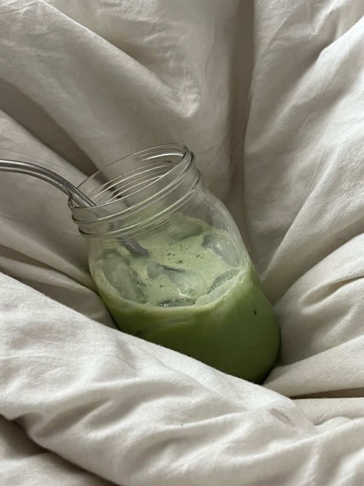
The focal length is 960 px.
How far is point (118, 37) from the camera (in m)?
0.514
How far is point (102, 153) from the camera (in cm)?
51.8
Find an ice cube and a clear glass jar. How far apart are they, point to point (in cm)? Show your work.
Ice cube: pixel (177, 278), depth ≈ 47.9 cm
Clear glass jar: pixel (175, 262), depth ≈ 48.3 cm
Offset across the image ≈ 0.8 cm
Depth offset = 48.3 - 47.9 = 0.4 cm
Straight-line distance = sqrt(offset across the image^2 + depth offset^2) = sqrt(0.8^2 + 0.4^2) = 0.9 cm
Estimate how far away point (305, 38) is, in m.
0.513
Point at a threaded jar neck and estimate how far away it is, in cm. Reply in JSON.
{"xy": [136, 191], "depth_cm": 47.6}
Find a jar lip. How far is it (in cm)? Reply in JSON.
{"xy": [140, 157], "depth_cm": 51.4}
